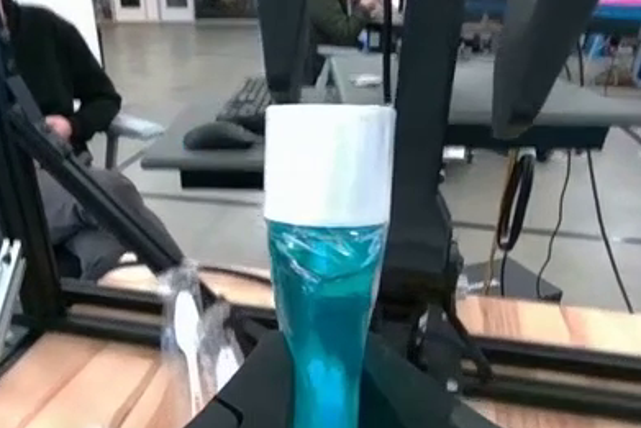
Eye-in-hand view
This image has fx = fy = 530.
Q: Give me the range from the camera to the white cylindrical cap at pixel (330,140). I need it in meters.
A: The estimated depth of the white cylindrical cap at pixel (330,140) from the camera is 0.083 m.
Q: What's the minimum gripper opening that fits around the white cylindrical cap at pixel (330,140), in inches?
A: In reality, the white cylindrical cap at pixel (330,140) is 0.8 in wide.
